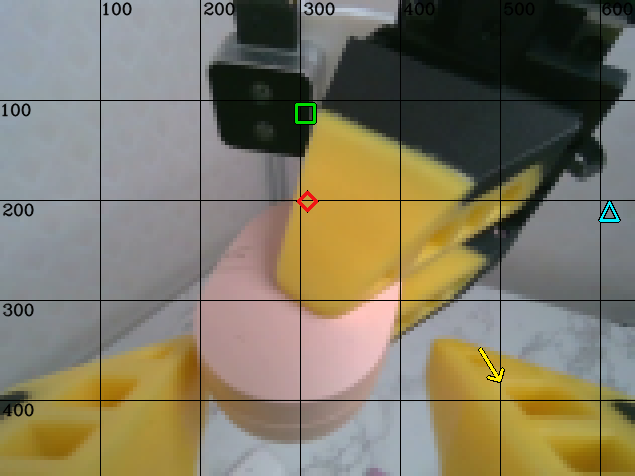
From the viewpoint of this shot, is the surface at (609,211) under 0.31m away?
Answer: no
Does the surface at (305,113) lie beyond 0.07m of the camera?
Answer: yes
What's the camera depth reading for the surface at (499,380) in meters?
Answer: about 0.07m
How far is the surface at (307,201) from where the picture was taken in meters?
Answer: about 0.08m
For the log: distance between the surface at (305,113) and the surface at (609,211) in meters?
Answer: about 0.60m
